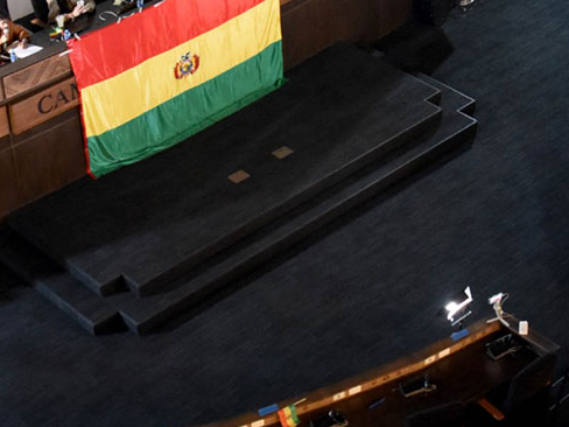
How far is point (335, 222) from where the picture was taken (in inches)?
501

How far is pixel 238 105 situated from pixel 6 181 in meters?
2.44

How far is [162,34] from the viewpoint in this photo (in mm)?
12620

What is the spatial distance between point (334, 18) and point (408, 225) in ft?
9.09

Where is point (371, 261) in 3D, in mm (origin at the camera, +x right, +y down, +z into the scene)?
(739, 411, 12252)

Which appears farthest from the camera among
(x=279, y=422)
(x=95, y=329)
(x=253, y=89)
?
(x=253, y=89)

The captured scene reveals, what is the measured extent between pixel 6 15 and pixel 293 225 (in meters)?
3.02

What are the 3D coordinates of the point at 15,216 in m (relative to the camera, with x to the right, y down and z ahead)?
(-2.31, 0.02, 12.45)

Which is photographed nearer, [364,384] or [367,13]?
[364,384]

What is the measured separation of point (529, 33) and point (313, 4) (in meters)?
2.52

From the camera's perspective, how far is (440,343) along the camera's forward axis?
1042 centimetres

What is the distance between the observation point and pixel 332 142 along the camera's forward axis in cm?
1312

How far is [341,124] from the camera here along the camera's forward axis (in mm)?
13367

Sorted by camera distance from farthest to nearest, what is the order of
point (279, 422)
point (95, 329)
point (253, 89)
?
point (253, 89) → point (95, 329) → point (279, 422)

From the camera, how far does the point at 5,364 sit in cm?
1136

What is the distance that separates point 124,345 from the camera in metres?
11.5

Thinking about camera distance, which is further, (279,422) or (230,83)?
(230,83)

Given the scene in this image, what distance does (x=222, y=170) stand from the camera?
12843 millimetres

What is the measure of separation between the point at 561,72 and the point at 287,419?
616 centimetres

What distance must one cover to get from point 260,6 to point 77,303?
11.3 ft

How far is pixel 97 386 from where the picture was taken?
1114cm

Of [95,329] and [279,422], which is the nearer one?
[279,422]

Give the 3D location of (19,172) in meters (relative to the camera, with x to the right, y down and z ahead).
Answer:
(-2.27, -0.36, 12.36)
